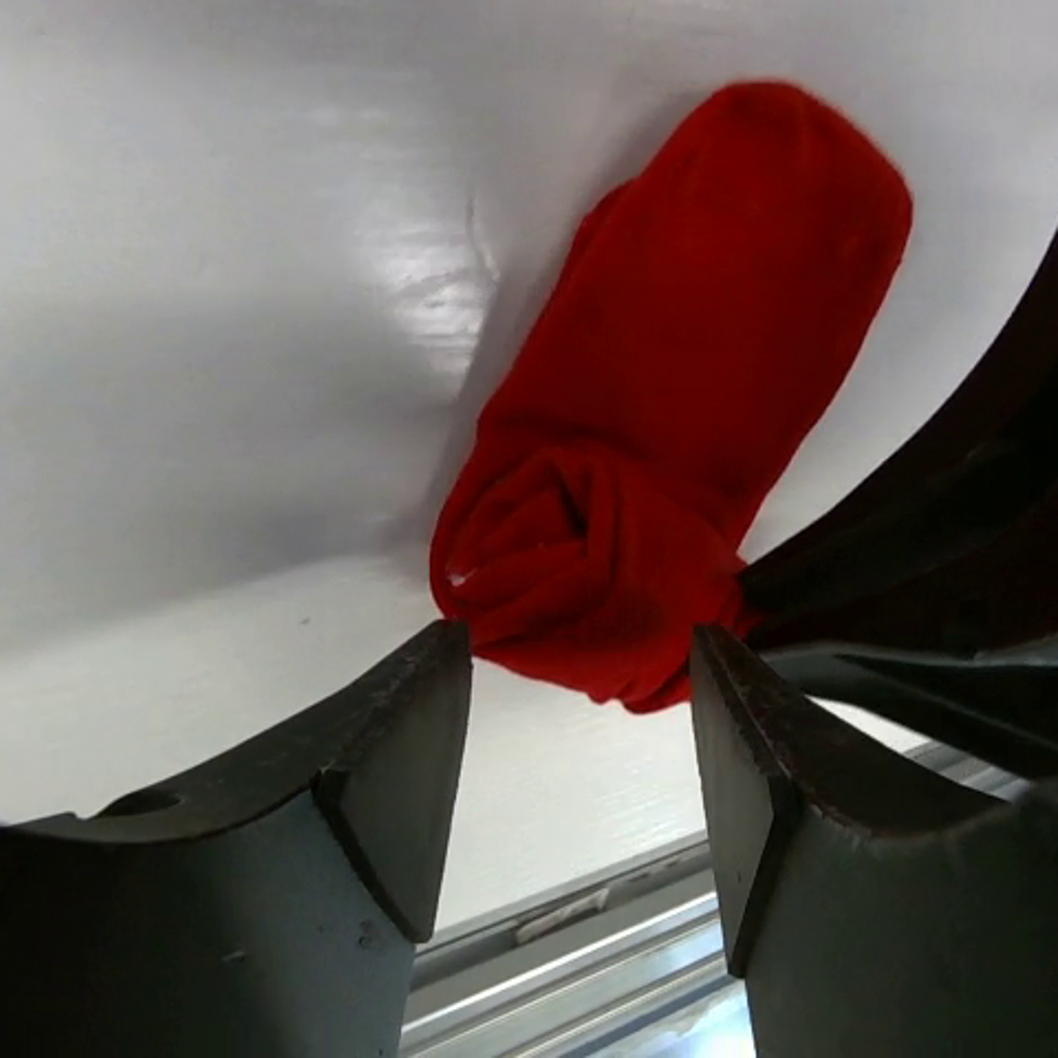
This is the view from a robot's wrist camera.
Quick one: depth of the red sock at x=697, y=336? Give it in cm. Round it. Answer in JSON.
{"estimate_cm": 17}
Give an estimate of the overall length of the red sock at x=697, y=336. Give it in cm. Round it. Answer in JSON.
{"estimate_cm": 12}
